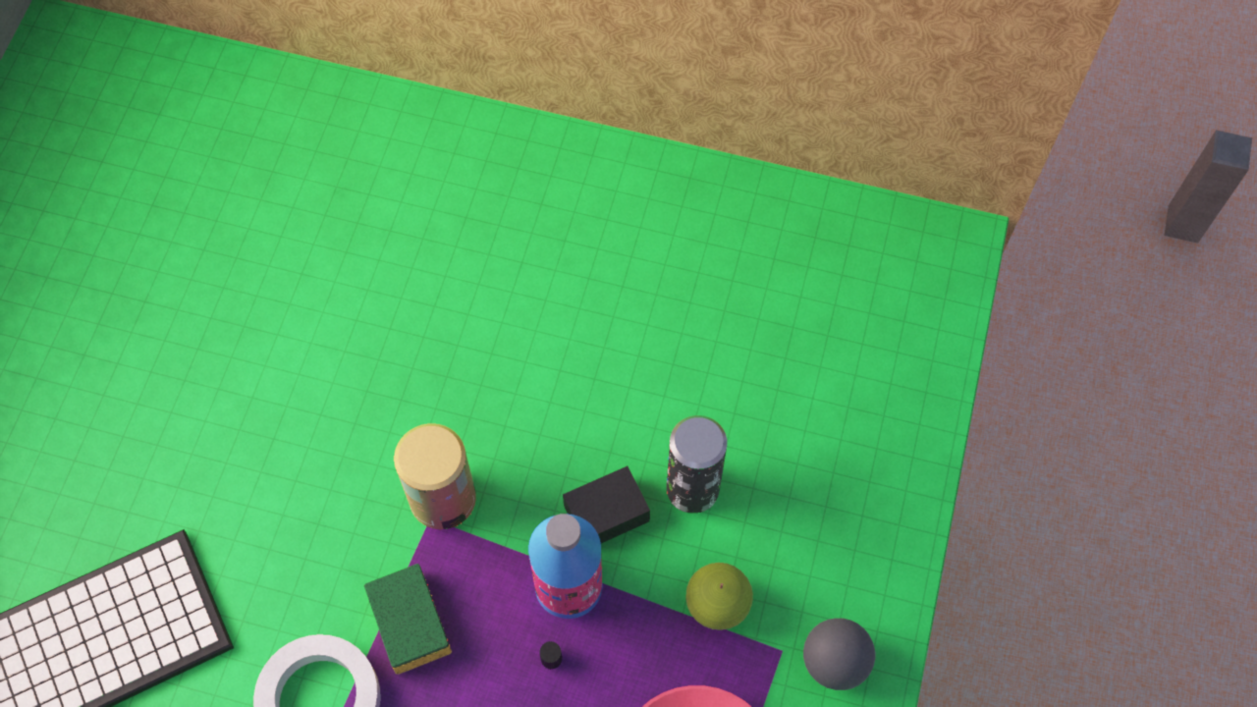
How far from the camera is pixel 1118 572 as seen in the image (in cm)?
240.9

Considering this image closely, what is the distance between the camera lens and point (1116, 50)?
2816 millimetres

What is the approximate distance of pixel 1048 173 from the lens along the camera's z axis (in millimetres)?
2708

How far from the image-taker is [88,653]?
4.850 feet

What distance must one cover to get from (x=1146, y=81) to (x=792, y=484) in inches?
61.51

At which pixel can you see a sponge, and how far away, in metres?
[407,619], 1.474 metres

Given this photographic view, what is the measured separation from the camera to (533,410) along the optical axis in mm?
1599

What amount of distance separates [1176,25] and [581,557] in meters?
1.944

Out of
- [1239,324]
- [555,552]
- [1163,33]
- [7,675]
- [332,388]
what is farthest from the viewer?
[1163,33]

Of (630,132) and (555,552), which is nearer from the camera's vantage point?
(555,552)

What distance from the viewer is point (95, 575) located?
151.0cm

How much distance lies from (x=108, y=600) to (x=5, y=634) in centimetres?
9.9

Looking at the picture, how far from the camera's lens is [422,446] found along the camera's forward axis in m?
1.450

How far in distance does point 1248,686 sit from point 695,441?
131.0 centimetres

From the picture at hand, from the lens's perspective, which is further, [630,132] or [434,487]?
[630,132]

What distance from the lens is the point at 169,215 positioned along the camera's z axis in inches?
66.65

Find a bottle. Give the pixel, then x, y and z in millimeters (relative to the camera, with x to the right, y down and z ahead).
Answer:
(567,566), at (-54, 188, 1388)

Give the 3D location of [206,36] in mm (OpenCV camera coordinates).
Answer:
(-482, -362, 1791)

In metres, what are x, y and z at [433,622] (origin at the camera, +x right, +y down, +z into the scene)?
(-0.183, 0.252, 1.473)
